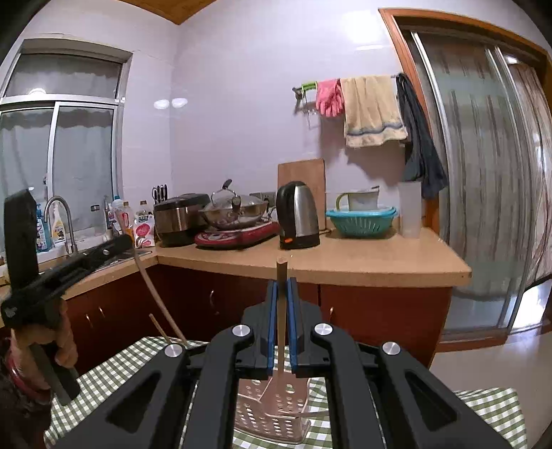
What is the true 3D distance from the spot at pixel 417,296 to the spot at pixel 291,267? Measure in mm. Roughly is fine. Use a full sentence. -> The segment joining the spot at pixel 417,296 and the spot at pixel 291,267 has a length of 351 mm.
Who's farther from the camera here, the spot at pixel 172,192 or the spot at pixel 434,168? Use a full sentence. -> Of the two, the spot at pixel 172,192 and the spot at pixel 434,168, the farther is the spot at pixel 172,192.
Determine whether the spot at pixel 266,107 or the spot at pixel 420,309 is closer to the camera. Use a full sentence. -> Depth-wise, of the spot at pixel 266,107 and the spot at pixel 420,309, the nearer is the spot at pixel 420,309.
What is the distance between the camera and the spot at pixel 291,267? Measure in mm. Roughly is fine. Use a full sentence. -> In camera coordinates, the spot at pixel 291,267 has a depth of 591 mm.
Quick one: depth of the spot at pixel 417,296? Measure in mm. Roughly is fine. Use a full sentence. -> Looking through the camera, the spot at pixel 417,296 is about 450 mm away.
what depth is the spot at pixel 229,279 at
Measure in mm. Roughly is fine. Use a full sentence. -> The distance from the camera to the spot at pixel 229,279 is 705 mm.
